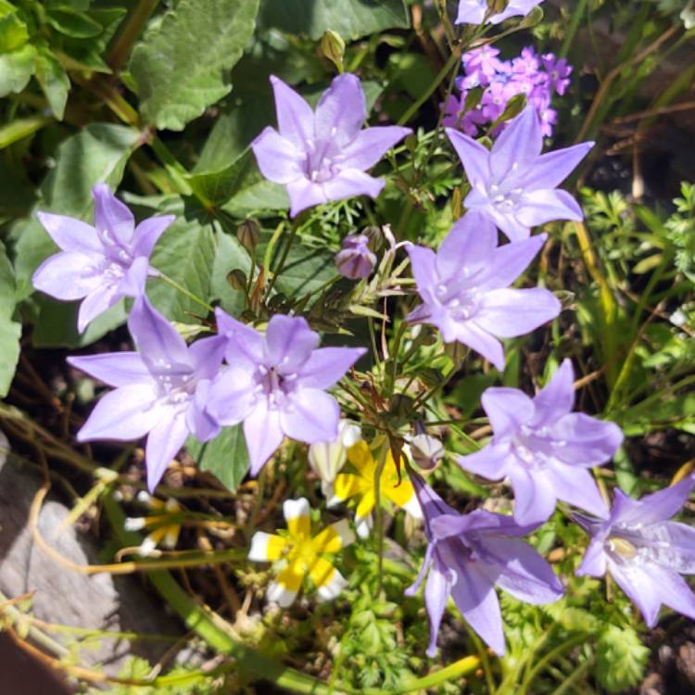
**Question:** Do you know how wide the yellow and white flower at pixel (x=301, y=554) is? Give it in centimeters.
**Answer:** 2.9

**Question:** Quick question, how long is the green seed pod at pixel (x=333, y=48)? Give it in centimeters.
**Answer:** 1.1

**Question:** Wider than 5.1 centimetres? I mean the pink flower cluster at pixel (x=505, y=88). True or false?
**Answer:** false

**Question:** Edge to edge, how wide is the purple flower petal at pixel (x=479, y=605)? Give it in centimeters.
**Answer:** 0.9

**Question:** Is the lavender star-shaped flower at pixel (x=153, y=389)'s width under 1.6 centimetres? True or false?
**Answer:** false

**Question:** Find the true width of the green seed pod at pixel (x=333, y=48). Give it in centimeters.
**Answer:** 0.6

